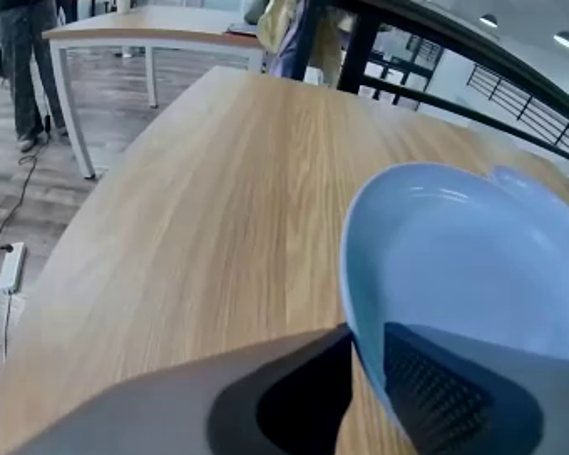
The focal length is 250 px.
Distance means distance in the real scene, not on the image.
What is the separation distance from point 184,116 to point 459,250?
1.212 ft

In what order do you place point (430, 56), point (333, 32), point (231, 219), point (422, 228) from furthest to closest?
point (430, 56) > point (333, 32) > point (231, 219) > point (422, 228)

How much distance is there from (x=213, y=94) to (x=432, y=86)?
7625mm

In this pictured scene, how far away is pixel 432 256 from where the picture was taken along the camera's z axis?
0.492 ft

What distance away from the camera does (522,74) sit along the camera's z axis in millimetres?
472

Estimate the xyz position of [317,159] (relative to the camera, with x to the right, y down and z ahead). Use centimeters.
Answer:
(3.9, -8.6, 31.4)

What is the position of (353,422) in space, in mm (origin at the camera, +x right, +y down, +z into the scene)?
(34, 119, 130)

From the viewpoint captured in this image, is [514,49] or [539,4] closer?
[539,4]

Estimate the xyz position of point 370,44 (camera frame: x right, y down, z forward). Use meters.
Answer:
(0.200, -0.486, 0.537)

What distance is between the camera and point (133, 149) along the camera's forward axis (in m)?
0.28

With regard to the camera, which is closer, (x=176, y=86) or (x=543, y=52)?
(x=176, y=86)

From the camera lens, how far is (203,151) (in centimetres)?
29.2

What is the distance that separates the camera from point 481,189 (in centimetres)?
16.9

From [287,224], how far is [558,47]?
6.93 metres

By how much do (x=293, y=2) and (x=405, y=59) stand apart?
6957mm

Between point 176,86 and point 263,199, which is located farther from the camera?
point 176,86

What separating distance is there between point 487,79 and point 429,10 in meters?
7.42

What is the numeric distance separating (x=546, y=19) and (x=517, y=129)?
6.00 m

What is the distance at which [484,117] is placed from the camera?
25.31 inches

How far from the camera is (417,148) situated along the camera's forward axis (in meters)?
0.40

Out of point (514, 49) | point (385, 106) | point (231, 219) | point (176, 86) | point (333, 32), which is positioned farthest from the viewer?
point (514, 49)

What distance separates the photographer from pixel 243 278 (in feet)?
0.64

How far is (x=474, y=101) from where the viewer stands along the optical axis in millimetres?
5059
